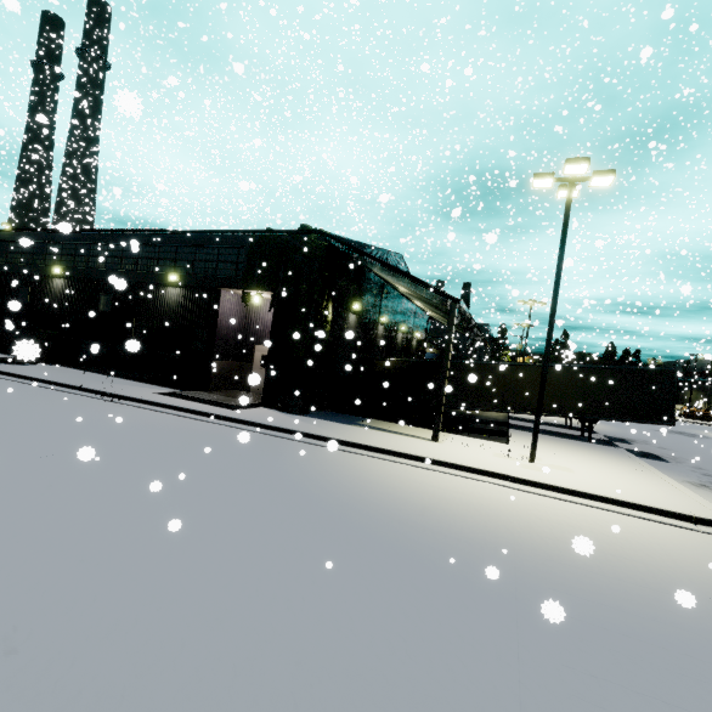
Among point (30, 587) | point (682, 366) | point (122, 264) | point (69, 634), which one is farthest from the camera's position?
point (682, 366)

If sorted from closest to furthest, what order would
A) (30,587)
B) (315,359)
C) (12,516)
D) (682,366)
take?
1. (30,587)
2. (12,516)
3. (315,359)
4. (682,366)

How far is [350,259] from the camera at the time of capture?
19.8 m

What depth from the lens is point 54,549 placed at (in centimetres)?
509

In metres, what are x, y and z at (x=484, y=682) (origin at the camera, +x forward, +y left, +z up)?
(3.81, -1.28, -3.26)

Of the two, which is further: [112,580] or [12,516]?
[12,516]

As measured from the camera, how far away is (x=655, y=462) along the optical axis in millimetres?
18227

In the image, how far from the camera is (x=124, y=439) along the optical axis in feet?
34.6

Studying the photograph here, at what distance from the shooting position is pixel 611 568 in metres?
6.71

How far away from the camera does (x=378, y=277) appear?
76.3 ft

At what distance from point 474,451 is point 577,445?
7984 mm

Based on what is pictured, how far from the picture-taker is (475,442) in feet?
50.9

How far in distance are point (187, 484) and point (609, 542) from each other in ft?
28.5

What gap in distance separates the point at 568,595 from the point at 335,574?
3.43 meters

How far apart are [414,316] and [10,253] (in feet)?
94.6

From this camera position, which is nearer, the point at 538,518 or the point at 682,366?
the point at 538,518

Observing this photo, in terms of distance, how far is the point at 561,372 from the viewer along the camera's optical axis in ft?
67.1

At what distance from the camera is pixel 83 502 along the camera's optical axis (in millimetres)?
6543

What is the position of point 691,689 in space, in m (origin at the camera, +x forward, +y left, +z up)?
(4.11, -3.62, -3.59)

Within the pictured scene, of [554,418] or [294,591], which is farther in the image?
[554,418]

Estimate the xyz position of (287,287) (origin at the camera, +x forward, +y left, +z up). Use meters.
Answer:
(17.24, 3.03, 3.01)

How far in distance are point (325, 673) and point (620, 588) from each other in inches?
201

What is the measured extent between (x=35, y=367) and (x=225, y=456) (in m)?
17.0
